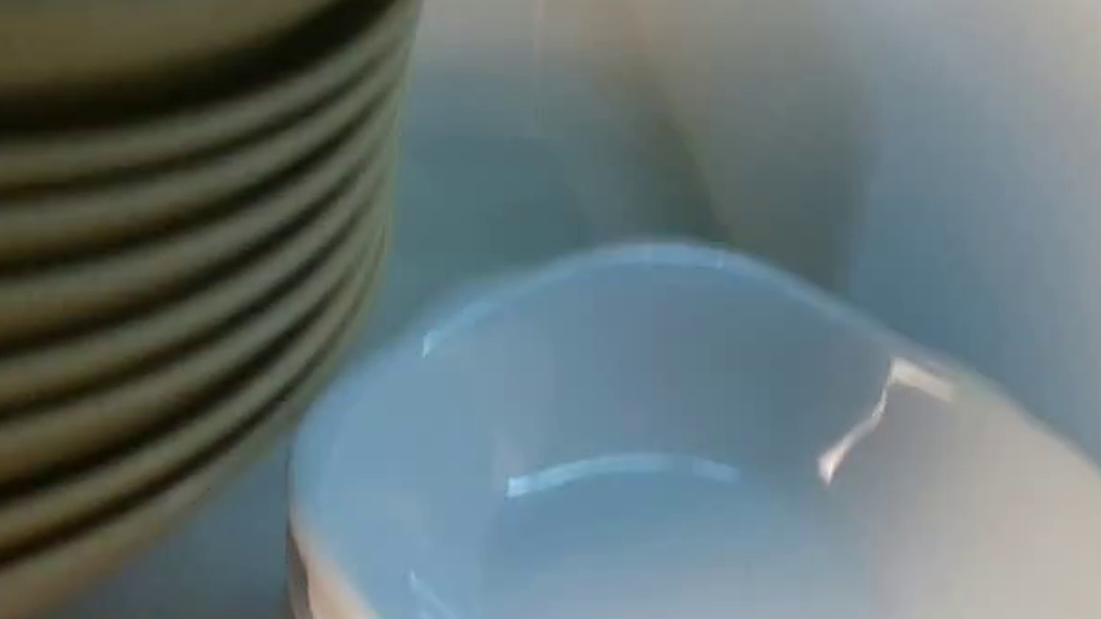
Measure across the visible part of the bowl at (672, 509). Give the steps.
Actual span: about 13.9 cm
Opposite edges: (294, 509), (1076, 451)
Apparent span = sqrt((1076 - 294)^2 + (509 - 451)^2) = 784 px
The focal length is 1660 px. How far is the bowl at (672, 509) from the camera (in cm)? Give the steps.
Depth = focal length * actual span / apparent span = 1660 * 13.9 / 784 = 29.4 cm
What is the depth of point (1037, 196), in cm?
32.5
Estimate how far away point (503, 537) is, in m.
0.283
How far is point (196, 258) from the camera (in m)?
0.226
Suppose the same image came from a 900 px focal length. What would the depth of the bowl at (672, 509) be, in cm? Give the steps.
Depth = focal length * actual span / apparent span = 900 * 13.9 / 784 = 16.0 cm
